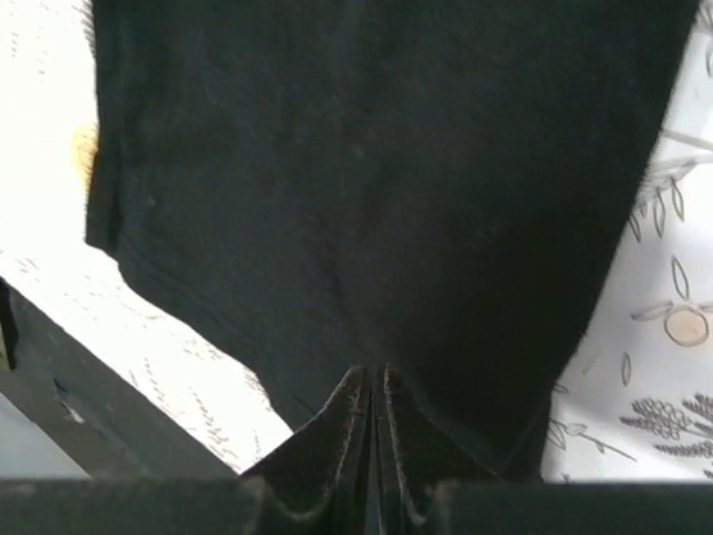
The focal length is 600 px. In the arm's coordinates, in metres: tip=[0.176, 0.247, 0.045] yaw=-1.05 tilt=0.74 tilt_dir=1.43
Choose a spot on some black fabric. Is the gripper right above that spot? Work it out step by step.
Black fabric: pixel (380, 136)
Spot straight below the gripper: (444, 325)
Offset right in the picture ≈ -0.023 m
Offset up in the picture ≈ 0.052 m
Picture right, in the arm's axes = (cos(yaw), sin(yaw)) = (cos(-1.05), sin(-1.05)) = (0.498, -0.867)
Picture up, in the arm's axes = (-sin(yaw), cos(yaw)) = (0.867, 0.498)
Move = offset right × picture right + offset up × picture up = -0.023 × (0.498, -0.867) + 0.052 × (0.867, 0.498) = (0.034, 0.046) m
New position = tip + move = (0.176, 0.247) + (0.034, 0.046) = (0.210, 0.293) m
Length of the move = √(0.034² + 0.046²) = 0.057 m
Lined up (within 0.02 m)? 0.057 ≥ 0.02, so no
